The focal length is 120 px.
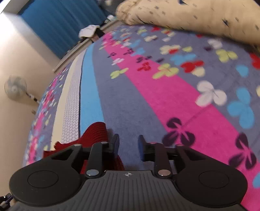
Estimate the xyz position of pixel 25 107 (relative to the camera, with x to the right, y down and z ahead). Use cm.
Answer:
(-184.7, -1.6, 156.7)

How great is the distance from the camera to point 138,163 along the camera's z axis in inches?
8.14

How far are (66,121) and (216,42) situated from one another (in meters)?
0.646

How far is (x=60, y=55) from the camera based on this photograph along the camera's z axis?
6.971 ft

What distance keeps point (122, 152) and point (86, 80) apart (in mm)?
476

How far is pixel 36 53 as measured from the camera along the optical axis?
4.626ft

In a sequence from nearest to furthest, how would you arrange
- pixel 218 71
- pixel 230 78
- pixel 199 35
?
pixel 230 78, pixel 218 71, pixel 199 35

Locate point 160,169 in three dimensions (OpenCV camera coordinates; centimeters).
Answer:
(1.7, 3.4, 6.1)

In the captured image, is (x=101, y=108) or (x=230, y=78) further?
(x=101, y=108)

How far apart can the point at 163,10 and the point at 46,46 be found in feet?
8.247

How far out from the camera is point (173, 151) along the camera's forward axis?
86 millimetres

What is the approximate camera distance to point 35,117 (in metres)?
0.859

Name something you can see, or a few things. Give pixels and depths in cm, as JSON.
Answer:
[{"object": "cream duvet", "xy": [195, 14], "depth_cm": 28.4}]

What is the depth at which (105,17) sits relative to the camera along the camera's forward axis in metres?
1.904

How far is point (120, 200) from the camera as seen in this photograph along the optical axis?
3.9 centimetres

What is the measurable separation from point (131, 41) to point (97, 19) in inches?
77.85

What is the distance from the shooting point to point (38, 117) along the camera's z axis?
0.807 m

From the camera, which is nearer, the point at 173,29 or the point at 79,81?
the point at 173,29
